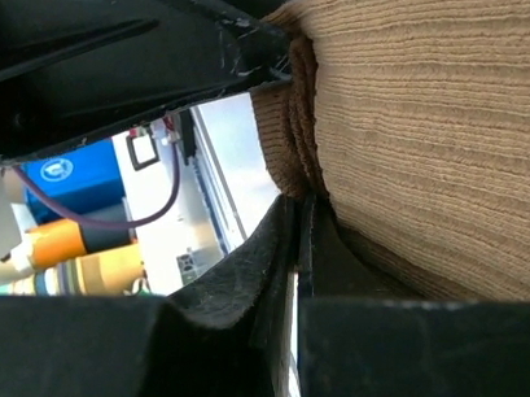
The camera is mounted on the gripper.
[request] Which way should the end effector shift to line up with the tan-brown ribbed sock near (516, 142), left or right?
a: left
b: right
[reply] b
